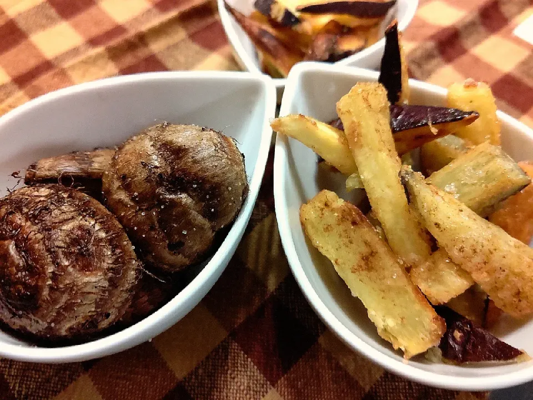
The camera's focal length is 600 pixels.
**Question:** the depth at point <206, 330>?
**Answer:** About 238 millimetres.

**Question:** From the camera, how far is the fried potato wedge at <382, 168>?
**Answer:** About 207 millimetres.

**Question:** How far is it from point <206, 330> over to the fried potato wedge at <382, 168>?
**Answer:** About 94 millimetres.

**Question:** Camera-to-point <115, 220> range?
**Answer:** About 202 millimetres.

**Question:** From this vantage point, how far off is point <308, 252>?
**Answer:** About 221 millimetres.

